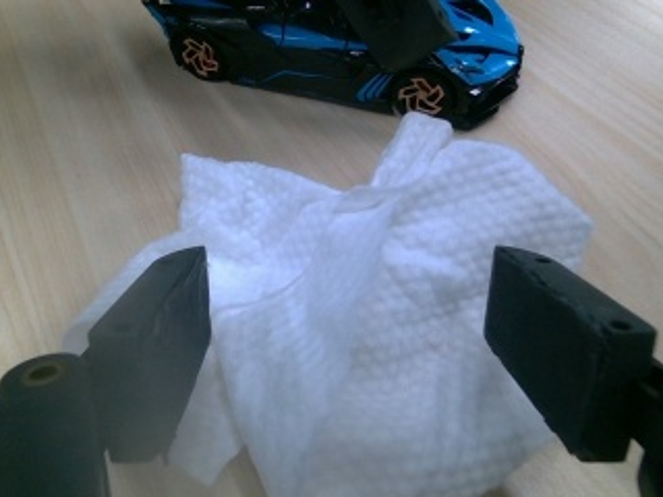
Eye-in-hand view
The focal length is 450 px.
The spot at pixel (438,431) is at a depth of 10 cm.
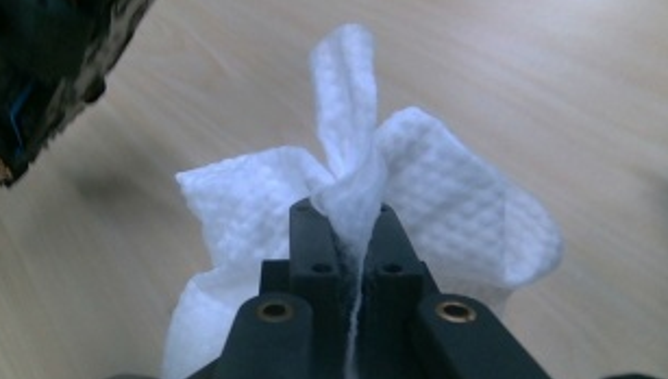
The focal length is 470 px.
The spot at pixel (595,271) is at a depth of 19 cm.
